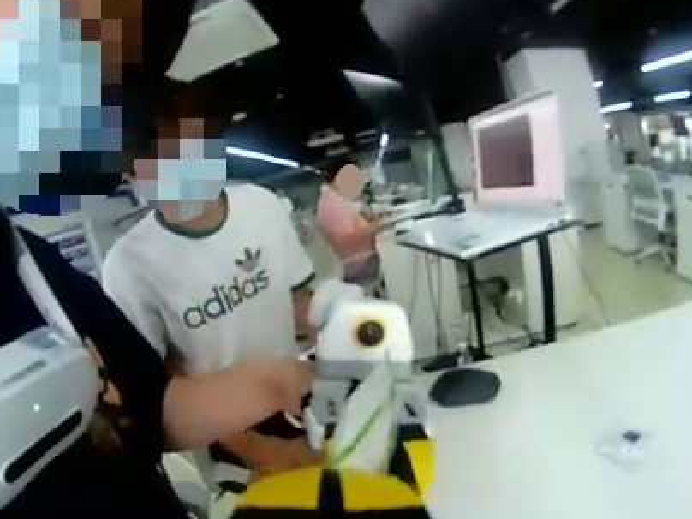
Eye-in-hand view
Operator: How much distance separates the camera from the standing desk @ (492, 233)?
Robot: 58 centimetres
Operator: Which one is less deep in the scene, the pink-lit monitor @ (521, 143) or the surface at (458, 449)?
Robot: The surface at (458, 449)
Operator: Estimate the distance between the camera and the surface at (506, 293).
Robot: 198 centimetres
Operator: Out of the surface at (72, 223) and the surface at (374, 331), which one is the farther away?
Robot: The surface at (72, 223)
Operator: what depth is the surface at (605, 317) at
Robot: 181 centimetres
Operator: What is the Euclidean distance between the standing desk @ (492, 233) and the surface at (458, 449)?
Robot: 37 centimetres
